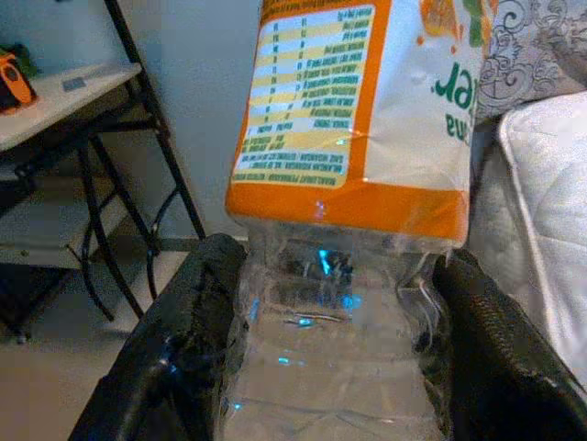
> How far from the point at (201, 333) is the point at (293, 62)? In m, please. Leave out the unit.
0.053
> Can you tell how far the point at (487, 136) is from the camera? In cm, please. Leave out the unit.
56.9
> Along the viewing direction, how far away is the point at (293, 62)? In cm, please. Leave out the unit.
7.1
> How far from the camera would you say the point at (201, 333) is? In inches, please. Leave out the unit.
2.6
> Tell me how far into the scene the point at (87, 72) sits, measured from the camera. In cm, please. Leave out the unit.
83.9
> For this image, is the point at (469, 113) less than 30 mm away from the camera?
no
